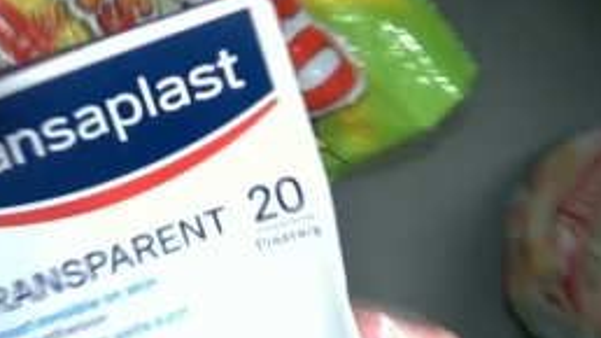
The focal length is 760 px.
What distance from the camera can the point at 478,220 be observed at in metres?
0.211

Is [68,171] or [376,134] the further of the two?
[376,134]

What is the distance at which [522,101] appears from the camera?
0.693ft

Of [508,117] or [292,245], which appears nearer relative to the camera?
[292,245]

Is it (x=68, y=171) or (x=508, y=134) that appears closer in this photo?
(x=68, y=171)

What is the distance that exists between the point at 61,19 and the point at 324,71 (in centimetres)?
6.0

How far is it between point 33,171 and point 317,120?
0.234 ft

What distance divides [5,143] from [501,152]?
13.1 centimetres

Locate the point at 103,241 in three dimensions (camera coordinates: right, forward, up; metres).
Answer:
(-0.038, 0.143, -0.014)

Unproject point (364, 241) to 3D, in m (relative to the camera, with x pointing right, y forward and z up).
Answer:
(0.017, 0.206, -0.020)

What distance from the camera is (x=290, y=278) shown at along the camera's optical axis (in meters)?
0.150

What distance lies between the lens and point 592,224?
0.169 m

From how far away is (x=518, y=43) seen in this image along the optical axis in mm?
210

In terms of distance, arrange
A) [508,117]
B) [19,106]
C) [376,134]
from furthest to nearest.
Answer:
[508,117] > [376,134] > [19,106]

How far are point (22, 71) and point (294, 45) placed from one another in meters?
0.063

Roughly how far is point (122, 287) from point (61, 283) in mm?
12

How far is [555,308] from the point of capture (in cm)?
18.3

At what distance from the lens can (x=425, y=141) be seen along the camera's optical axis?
0.207 m

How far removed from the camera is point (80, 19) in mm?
164

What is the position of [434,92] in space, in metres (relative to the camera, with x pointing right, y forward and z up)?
(0.032, 0.192, 0.018)

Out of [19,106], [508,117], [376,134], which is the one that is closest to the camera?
[19,106]

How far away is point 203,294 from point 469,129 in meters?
0.095

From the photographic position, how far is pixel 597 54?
0.213 meters
